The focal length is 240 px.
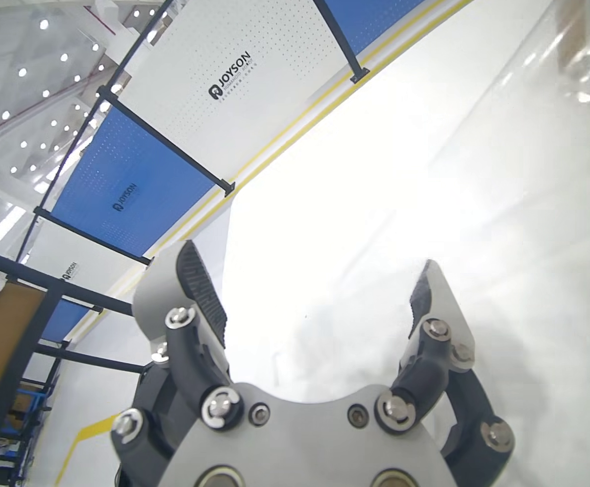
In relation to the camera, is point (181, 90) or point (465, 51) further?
point (181, 90)

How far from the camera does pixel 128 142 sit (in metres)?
1.912

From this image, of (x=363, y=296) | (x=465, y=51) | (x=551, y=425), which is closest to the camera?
(x=551, y=425)

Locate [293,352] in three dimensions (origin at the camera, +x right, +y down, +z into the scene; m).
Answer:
(-0.001, 0.089, 0.189)

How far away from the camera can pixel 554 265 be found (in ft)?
0.353

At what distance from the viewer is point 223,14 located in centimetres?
146.4

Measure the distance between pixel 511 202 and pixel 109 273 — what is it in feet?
11.909

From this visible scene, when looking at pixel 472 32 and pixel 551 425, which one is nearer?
pixel 551 425

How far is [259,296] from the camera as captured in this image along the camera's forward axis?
253mm

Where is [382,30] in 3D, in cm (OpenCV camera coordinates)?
(61.9, -152.0, 160.5)

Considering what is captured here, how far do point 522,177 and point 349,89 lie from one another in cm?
199.0

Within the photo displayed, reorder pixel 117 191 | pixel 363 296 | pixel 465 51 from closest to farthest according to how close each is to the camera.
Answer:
pixel 363 296 < pixel 465 51 < pixel 117 191

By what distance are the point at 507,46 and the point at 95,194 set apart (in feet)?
9.276

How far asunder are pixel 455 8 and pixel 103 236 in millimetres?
3555

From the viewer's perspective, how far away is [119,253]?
103.64 inches

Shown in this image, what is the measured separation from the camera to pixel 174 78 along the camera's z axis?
5.468 ft

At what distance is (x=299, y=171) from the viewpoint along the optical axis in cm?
33.4

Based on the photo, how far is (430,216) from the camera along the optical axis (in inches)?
6.68

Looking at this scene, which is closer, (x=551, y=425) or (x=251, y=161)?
(x=551, y=425)

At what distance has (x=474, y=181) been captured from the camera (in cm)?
16.0

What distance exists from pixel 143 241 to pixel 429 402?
3.050 m

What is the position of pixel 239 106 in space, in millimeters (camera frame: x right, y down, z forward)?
(-430, -1065, 1860)

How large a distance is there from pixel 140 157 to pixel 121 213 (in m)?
0.668
